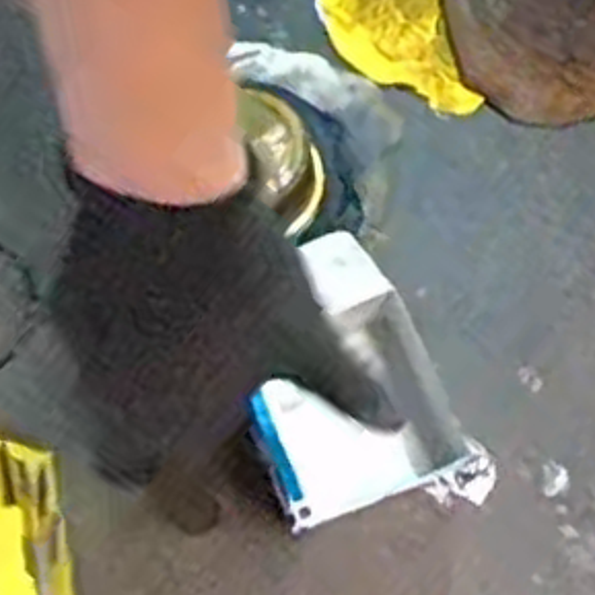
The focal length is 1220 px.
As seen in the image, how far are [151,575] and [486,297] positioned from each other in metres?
0.251

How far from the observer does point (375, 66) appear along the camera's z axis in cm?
74.7

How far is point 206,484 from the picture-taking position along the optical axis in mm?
525

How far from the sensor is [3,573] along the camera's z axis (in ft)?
1.960

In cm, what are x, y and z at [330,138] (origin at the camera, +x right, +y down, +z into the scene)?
(2.0, -9.5, 72.4)

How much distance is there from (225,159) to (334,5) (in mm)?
377

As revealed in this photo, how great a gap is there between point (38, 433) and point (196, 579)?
122 mm

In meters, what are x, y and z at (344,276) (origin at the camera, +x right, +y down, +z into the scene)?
(0.024, -0.011, 0.618)

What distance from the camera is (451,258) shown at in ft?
2.387

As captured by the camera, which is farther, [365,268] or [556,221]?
[556,221]

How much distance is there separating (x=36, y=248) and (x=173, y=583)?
0.216 m

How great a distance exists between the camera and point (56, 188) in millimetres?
758

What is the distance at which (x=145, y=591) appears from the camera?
0.705m

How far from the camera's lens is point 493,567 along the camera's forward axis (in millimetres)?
690

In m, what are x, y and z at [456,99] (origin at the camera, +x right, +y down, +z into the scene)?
(0.099, -0.123, 0.750)

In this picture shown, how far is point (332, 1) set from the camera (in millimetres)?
759

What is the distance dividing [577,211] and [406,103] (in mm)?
123

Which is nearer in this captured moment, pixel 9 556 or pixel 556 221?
pixel 9 556

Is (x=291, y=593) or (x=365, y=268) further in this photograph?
(x=291, y=593)

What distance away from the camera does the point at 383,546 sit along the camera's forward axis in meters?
0.696

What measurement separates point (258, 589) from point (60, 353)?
0.177 meters
